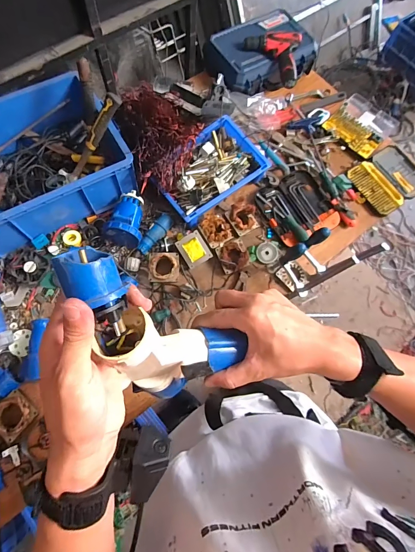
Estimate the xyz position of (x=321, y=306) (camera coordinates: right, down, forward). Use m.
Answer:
(0.595, 0.152, 1.673)

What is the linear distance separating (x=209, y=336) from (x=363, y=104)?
1.20 metres

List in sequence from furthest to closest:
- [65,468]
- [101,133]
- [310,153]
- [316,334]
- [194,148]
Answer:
[310,153]
[194,148]
[101,133]
[316,334]
[65,468]

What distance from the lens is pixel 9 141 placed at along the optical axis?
0.87 meters

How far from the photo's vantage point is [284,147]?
101.6 cm

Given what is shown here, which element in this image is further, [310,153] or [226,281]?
[310,153]

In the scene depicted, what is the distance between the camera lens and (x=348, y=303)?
5.604 feet

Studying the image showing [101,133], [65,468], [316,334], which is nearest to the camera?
[65,468]

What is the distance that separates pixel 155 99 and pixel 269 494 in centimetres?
84.1

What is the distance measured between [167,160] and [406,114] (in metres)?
2.25

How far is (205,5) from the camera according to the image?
1.58 meters

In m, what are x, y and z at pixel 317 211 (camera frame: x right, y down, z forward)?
(0.339, -0.204, 0.958)

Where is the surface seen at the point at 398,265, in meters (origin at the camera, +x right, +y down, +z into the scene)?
(1.119, -0.075, 1.865)

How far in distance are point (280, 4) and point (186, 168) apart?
160.9cm

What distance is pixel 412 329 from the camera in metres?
1.72

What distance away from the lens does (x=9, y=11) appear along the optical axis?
69.9 centimetres

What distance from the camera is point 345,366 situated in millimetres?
314

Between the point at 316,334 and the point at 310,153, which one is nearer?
the point at 316,334

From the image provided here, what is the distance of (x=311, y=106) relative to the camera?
108.5 cm

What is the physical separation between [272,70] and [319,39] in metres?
1.45

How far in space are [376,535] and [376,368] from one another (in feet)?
0.41

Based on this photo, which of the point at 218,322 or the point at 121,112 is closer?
the point at 218,322

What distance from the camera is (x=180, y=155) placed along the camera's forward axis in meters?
0.86
